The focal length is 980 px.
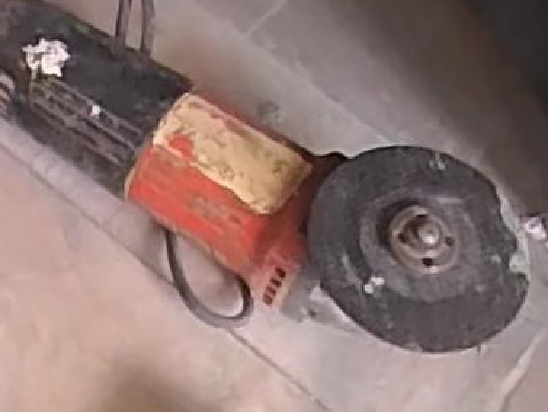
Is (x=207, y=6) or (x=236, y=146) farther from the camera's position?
(x=207, y=6)

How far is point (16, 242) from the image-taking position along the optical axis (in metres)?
0.476

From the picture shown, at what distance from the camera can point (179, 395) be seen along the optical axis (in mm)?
449

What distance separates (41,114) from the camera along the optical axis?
44.2 cm

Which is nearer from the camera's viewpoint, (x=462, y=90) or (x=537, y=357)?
(x=537, y=357)

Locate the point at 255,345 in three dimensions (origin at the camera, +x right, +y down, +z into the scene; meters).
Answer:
(-0.009, 0.065, 0.465)

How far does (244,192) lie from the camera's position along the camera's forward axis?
1.410ft

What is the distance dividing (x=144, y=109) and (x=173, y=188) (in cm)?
3.8

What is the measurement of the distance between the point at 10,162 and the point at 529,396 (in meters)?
0.279

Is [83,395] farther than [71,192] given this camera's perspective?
No

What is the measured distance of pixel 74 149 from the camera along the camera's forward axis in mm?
443

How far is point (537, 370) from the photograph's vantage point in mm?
475

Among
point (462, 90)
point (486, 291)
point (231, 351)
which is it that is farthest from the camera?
point (462, 90)

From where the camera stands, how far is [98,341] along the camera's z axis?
457 mm

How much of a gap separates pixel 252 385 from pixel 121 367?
61 mm

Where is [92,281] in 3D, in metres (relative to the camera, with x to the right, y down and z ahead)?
(-0.088, 0.037, 0.474)

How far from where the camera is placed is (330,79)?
0.574m

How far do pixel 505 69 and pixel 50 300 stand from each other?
0.902 ft

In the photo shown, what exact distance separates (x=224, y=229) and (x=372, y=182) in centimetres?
6.8

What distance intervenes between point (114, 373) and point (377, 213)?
14.2 centimetres

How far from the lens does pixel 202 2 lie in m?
0.585

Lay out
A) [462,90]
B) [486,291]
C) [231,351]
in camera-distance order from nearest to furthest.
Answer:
[486,291]
[231,351]
[462,90]

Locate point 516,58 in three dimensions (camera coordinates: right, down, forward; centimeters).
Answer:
(13.1, -8.0, 54.3)
